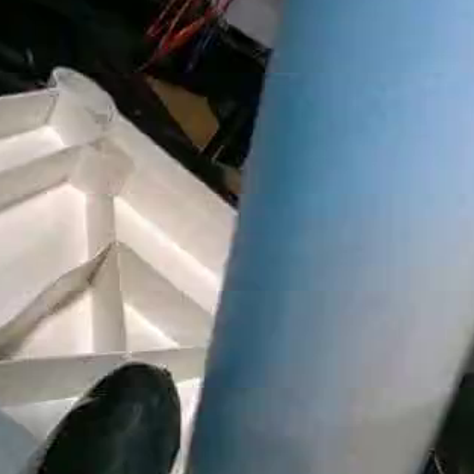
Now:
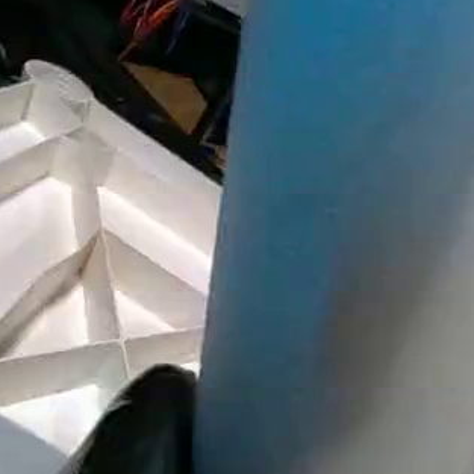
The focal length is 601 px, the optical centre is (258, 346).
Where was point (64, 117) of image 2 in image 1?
[86, 126]
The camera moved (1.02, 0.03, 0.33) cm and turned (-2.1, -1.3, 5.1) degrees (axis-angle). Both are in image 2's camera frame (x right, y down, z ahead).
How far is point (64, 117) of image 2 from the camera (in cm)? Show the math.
In image 1: (86, 126)
Lens distortion: small
With the camera's turn undone = (86, 126) rotated by (2.1, 1.3, -5.1) degrees = (78, 118)
Parallax in x = 78 - 64 = 14 px
Pixels from centre = 78 - 258 = -180 px
Depth = (focal length · move right - pixels from centre · move ahead) / parallax = (601 · 1.02 - (-180) · 0.33) / 14 = (613.02 - (-59.4)) / 14 = 672.42 / 14 = 48.0 cm
